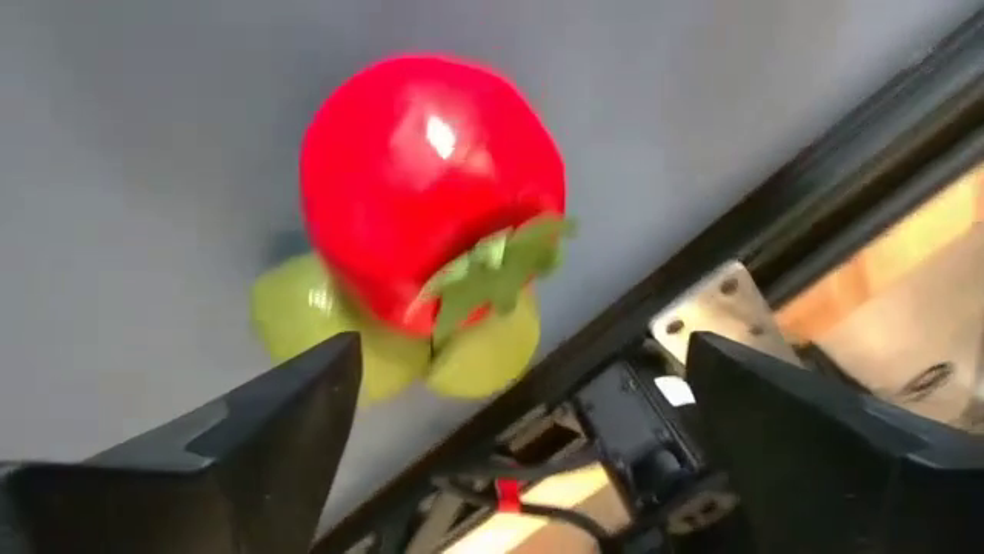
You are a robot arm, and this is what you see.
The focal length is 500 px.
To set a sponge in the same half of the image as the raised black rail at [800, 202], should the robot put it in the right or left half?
Right
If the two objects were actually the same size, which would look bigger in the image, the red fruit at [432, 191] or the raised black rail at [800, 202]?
The red fruit
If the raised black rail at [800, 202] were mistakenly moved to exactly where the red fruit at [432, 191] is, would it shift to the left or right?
Left
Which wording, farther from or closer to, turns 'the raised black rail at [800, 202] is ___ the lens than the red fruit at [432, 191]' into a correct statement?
Farther from
